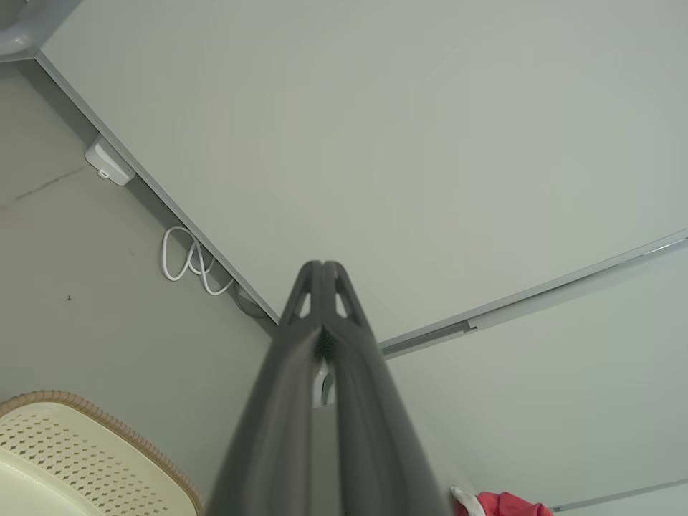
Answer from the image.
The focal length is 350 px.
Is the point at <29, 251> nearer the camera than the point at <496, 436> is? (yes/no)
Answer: yes
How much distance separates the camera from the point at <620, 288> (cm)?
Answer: approximately 82.3 cm
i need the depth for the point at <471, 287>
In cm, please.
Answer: approximately 84.5 cm
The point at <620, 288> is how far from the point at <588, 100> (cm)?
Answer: approximately 46.4 cm
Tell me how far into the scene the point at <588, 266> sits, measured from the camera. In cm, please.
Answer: approximately 79.8 cm
